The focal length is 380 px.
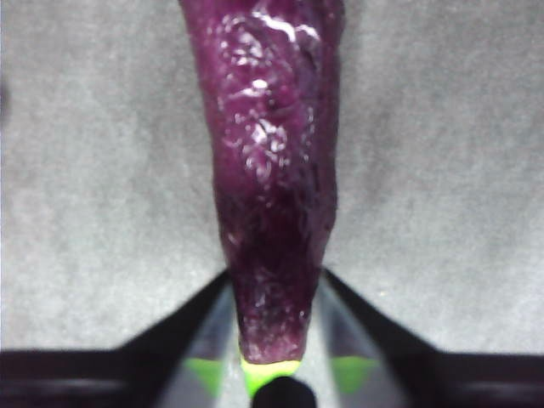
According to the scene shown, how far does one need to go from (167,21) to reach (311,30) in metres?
0.061

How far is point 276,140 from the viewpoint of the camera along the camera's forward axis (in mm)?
92

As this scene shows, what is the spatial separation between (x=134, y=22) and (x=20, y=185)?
7.1 centimetres

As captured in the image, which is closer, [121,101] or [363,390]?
[363,390]

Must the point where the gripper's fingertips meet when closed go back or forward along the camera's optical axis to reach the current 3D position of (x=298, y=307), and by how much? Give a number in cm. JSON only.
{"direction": "back", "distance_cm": 2.2}

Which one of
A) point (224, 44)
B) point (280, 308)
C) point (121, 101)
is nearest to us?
point (224, 44)

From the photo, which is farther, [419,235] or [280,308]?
[419,235]

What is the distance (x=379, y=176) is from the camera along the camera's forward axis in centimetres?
13.1

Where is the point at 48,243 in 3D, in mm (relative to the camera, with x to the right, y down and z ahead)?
(-86, 15, 144)

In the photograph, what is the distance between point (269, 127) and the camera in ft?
0.297

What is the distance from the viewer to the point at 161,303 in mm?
147

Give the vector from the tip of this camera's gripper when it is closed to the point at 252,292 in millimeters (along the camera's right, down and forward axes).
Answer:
(-7, 0, -25)

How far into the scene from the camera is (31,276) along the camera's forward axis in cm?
14.7

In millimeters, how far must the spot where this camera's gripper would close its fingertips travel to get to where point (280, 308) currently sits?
24

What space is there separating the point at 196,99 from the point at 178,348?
0.082m

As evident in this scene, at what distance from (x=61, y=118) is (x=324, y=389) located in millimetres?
139

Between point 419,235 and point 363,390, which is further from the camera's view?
point 419,235

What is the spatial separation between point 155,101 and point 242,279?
6.8cm

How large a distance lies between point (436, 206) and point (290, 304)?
0.062m

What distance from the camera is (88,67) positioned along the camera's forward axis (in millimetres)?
129

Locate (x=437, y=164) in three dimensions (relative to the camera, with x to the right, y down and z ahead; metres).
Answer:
(0.053, -0.013, 0.129)

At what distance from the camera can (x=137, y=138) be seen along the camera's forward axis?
0.437ft

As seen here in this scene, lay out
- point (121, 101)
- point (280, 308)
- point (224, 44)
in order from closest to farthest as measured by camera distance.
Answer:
point (224, 44), point (280, 308), point (121, 101)

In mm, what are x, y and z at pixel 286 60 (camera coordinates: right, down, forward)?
(2, -32, 86)

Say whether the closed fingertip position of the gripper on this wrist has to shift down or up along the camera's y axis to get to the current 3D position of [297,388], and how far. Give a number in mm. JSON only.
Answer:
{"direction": "down", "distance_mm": 17}

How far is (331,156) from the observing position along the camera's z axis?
10.7 cm

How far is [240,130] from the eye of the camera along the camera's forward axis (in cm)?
9.1
